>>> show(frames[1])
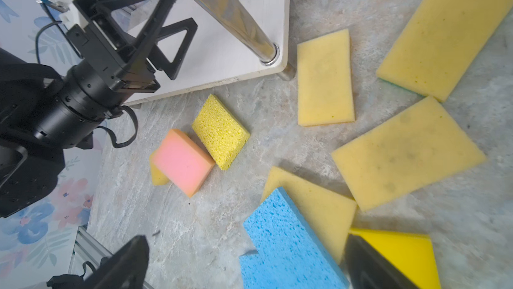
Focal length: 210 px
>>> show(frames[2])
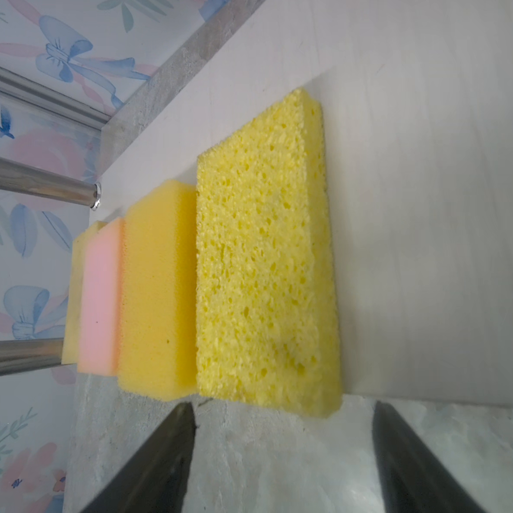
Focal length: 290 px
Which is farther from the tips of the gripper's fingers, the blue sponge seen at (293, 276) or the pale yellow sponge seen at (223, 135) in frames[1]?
pale yellow sponge
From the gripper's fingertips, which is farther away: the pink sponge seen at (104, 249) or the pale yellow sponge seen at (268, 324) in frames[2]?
pink sponge
